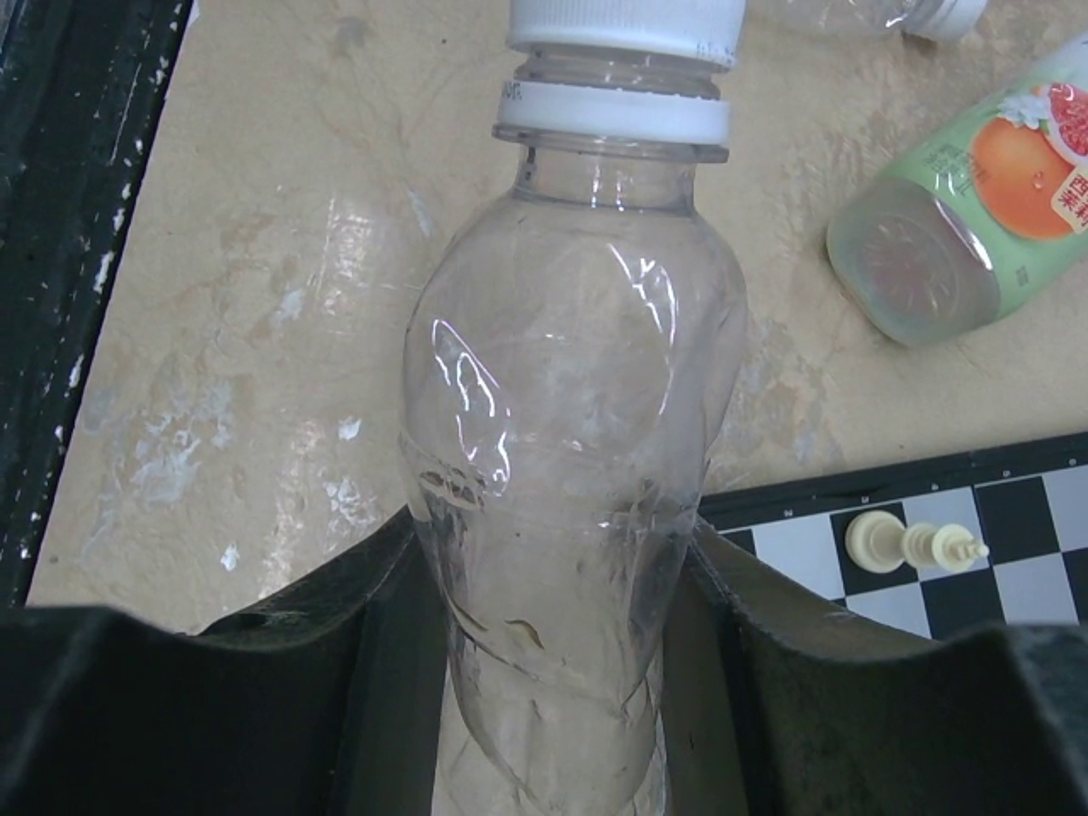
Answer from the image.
The white cap located at [534, 106] is fixed. To meet it, should the bottle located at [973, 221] go farther from the camera or closer to the camera? Reply with one of those two words. Answer: closer
Moving the white cap located at [534, 106] horizontally to reach the bottle: right or left? Answer: right
